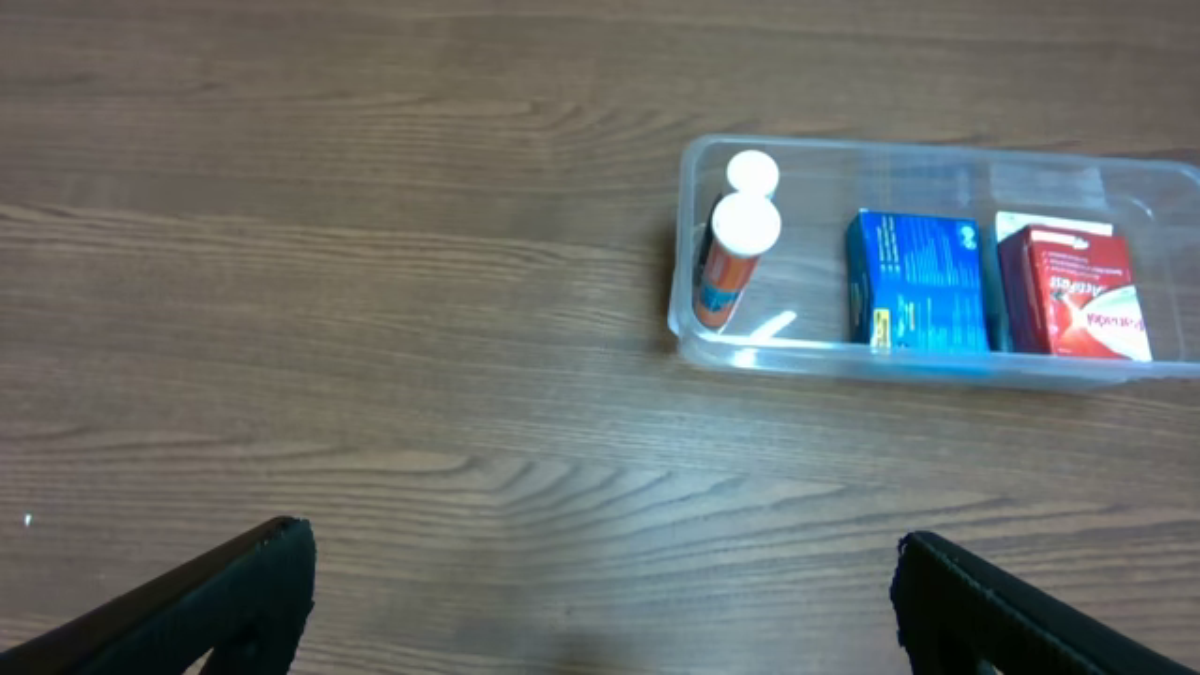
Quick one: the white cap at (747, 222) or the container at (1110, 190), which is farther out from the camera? the container
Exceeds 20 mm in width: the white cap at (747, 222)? yes
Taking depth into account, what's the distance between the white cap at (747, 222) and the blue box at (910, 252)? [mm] 176 mm
